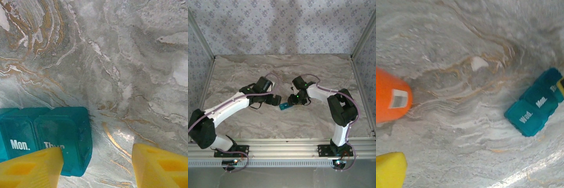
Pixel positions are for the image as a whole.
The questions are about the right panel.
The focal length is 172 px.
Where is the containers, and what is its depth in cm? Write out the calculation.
Pixel: (534, 107)
Endpoints: (526, 90), (552, 114)
Apparent size = √((552 − 526)² + (114 − 90)²) = 35 px
Actual size ≈ 4.1 cm
Distance = focal length × actual size ÷ apparent size = 172 × 4.1 ÷ 35 = 20.1 cm
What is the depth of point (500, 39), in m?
0.23
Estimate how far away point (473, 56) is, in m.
0.22
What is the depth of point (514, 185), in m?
0.22
